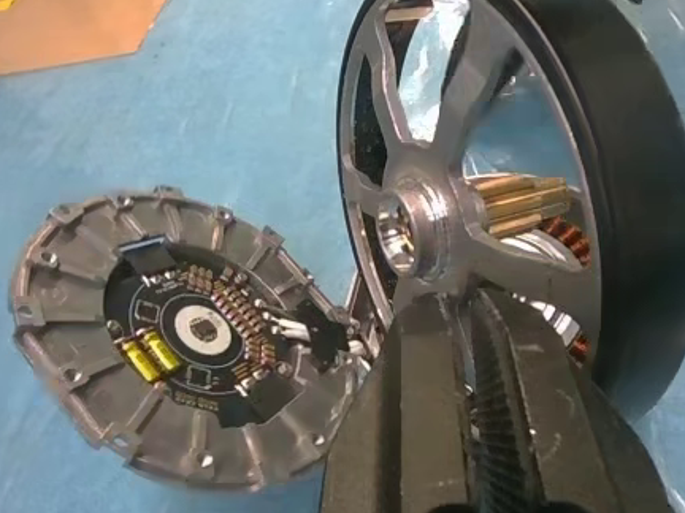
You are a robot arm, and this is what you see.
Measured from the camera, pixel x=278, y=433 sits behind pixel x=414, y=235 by 1.5 in.
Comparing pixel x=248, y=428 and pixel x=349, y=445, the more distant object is pixel x=248, y=428.
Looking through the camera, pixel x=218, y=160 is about 11.7 in away.
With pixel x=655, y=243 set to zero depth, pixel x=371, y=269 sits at 3.5 in.
